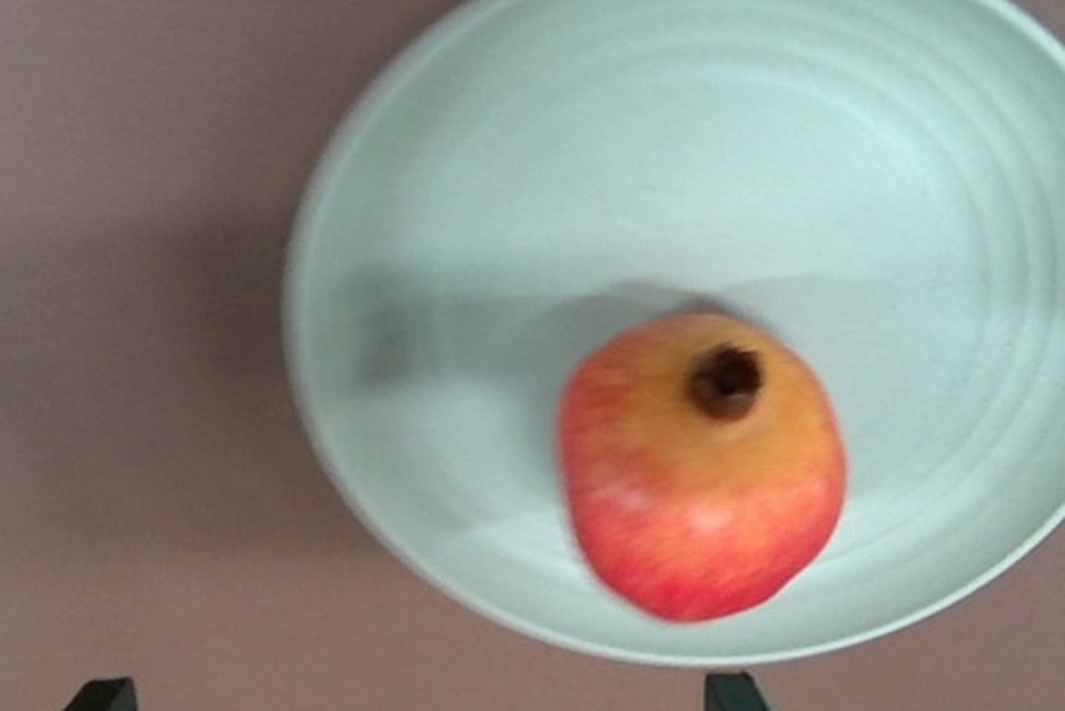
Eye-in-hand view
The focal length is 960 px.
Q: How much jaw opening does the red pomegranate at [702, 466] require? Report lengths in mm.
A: 72mm
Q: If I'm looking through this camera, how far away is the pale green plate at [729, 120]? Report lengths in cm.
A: 24.1cm
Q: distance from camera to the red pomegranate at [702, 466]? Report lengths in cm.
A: 22.9cm
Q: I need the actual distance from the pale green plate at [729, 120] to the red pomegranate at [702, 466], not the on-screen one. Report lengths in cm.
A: 8.7cm
